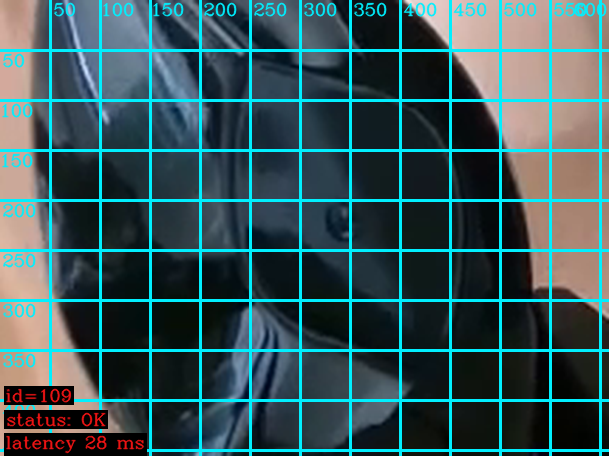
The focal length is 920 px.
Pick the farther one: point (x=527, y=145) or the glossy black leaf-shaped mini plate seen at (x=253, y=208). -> Point (x=527, y=145).
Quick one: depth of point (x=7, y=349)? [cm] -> 26.7 cm.
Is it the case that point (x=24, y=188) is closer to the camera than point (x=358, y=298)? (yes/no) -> No.
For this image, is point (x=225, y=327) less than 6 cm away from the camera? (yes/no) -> No.
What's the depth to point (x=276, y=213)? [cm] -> 12.0 cm.
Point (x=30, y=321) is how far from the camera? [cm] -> 26.1 cm.
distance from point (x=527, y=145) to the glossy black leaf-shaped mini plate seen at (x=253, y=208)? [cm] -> 8.8 cm.
